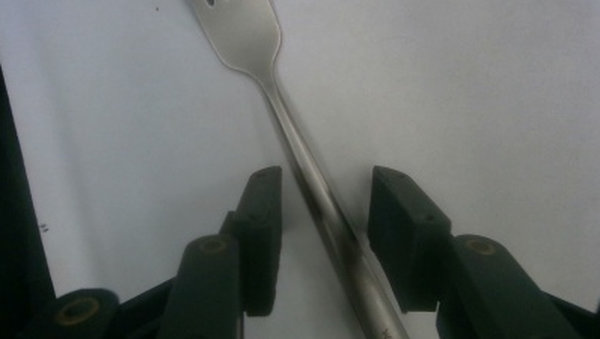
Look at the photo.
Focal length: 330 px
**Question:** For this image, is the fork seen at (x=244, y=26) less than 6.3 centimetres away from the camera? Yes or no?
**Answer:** No.

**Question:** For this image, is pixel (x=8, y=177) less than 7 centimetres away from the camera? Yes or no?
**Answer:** No.

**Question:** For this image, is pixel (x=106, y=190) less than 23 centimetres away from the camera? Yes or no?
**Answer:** Yes.

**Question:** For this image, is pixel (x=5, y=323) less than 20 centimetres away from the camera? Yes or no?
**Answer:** Yes.

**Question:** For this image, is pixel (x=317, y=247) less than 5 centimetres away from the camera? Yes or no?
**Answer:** No.

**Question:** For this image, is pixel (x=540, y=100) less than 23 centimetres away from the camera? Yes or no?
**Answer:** Yes.

